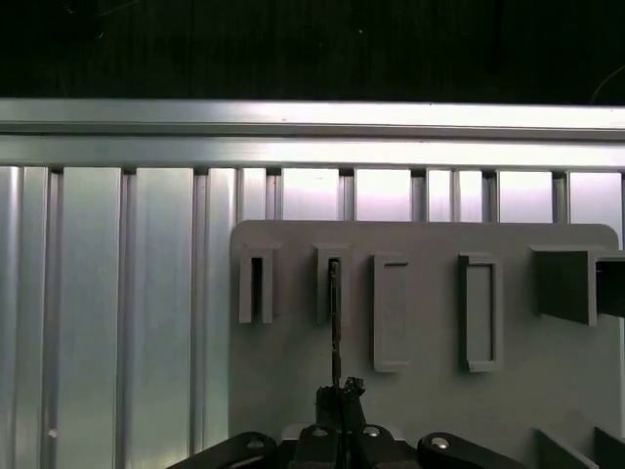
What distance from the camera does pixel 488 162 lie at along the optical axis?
213mm

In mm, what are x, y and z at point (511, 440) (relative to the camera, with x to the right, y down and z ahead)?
(106, 106, 202)

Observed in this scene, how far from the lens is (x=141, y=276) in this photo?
0.680 ft

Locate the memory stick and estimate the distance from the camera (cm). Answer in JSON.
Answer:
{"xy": [335, 313], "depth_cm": 17.7}

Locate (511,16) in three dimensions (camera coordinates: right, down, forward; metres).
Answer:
(0.548, -0.612, 1.047)

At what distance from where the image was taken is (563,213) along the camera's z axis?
0.215 m

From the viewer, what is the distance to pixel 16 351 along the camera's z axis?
204 mm

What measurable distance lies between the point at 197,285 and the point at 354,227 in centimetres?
8.9

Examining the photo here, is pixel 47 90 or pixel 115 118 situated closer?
pixel 115 118

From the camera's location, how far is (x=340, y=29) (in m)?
1.030

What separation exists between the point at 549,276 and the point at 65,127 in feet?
0.874

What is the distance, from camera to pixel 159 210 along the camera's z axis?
0.209 m

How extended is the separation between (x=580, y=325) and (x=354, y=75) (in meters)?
0.951

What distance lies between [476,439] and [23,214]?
27.0cm

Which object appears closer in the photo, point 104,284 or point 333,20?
point 104,284

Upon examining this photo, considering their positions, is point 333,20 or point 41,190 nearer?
point 41,190

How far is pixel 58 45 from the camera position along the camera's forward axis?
1003 mm

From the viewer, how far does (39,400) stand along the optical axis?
8.02 inches
